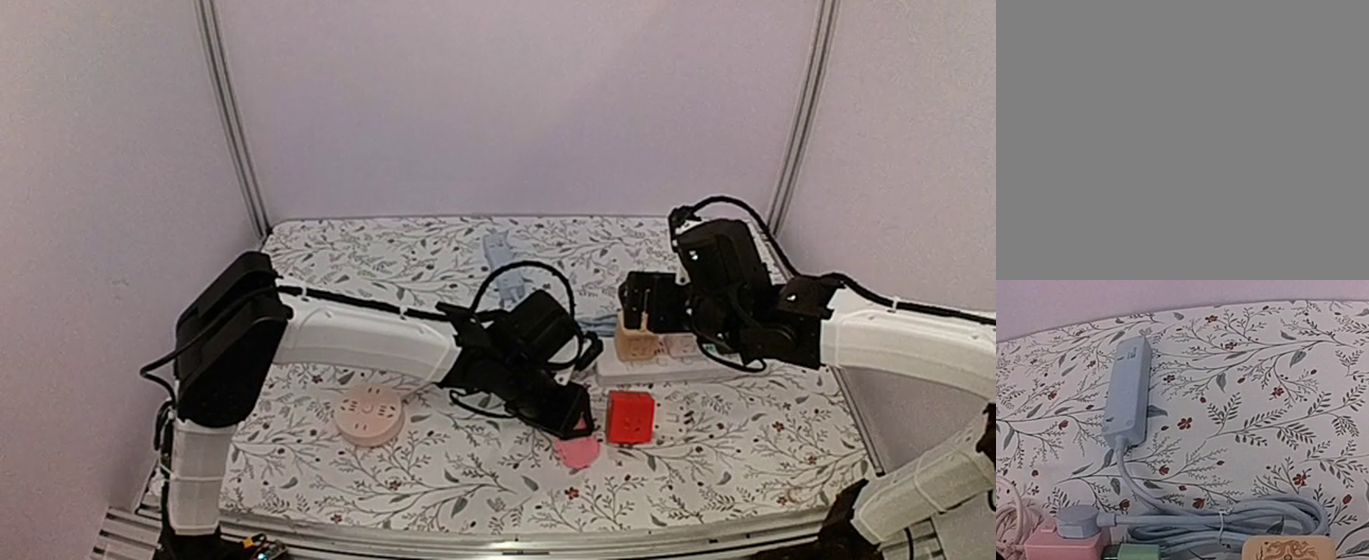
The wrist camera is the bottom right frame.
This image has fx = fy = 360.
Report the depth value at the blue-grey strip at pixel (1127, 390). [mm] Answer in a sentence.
I'd say 417 mm.
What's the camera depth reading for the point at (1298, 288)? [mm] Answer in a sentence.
It's about 483 mm away.
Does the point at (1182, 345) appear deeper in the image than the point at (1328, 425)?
yes
